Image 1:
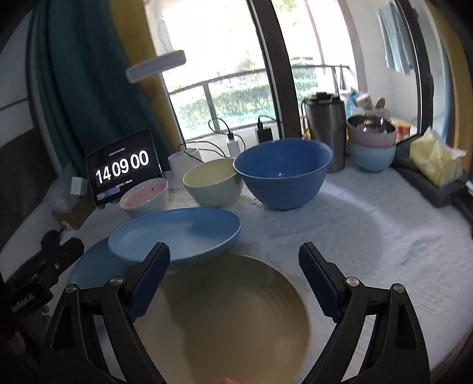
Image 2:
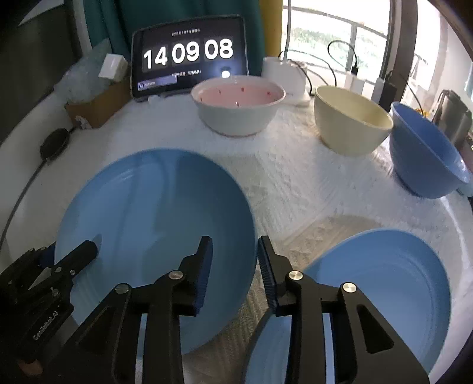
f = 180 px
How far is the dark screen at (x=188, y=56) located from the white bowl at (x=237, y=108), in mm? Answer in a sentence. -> It's about 239 mm.
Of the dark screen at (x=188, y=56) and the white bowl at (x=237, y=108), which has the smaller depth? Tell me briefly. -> Should be the white bowl.
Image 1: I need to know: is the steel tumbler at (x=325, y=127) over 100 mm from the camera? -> yes
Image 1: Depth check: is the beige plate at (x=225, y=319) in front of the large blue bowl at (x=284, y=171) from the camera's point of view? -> yes
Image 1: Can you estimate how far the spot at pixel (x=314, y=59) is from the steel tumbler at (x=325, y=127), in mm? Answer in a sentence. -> It comes to 2023 mm.
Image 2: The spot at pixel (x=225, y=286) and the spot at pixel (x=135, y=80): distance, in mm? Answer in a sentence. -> It comes to 404 mm.
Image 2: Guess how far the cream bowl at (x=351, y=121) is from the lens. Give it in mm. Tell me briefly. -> 155 mm, roughly.
